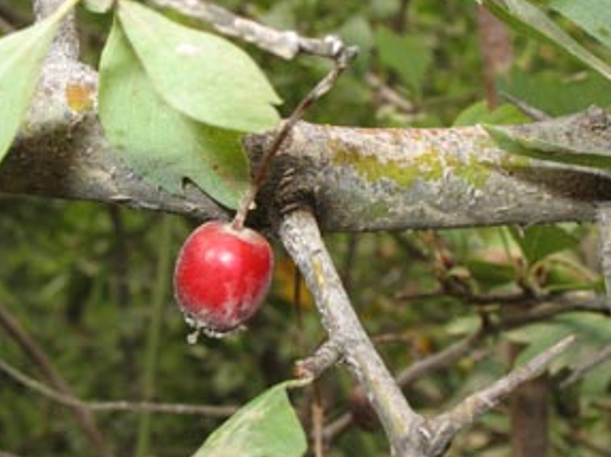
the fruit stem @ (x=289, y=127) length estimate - 0.6in
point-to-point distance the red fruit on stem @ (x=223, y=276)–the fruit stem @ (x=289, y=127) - 0.6in
